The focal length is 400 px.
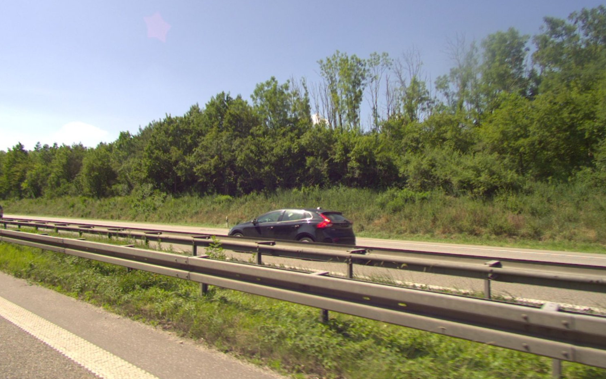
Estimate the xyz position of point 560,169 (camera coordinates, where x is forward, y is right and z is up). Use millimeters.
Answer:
(26335, 15816, 1197)

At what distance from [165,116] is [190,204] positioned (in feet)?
44.4

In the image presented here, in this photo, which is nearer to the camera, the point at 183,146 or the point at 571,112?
the point at 571,112

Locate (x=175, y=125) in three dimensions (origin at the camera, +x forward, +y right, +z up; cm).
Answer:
(5085, -1660, 805)

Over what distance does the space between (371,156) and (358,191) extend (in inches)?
120

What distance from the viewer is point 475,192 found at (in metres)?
26.2

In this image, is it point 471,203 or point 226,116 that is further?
point 226,116

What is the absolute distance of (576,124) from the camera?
2619 cm

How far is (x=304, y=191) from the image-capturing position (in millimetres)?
36222

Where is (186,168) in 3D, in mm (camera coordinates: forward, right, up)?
(46822, -13944, 2435)

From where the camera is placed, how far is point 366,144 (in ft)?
111

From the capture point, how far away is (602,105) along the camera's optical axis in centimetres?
2621

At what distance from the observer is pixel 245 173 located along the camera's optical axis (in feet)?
142

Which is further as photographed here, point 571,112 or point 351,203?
point 351,203

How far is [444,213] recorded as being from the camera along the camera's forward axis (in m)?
26.3

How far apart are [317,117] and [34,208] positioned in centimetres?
5789

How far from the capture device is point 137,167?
54.7 m

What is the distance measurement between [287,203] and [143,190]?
85.0ft

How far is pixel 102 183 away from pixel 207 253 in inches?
2294

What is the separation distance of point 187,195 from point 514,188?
36.8 metres

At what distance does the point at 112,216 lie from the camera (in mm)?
51152

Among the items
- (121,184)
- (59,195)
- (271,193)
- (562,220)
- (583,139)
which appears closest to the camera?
(562,220)

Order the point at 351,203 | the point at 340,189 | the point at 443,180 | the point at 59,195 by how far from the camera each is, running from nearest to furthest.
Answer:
the point at 443,180, the point at 351,203, the point at 340,189, the point at 59,195
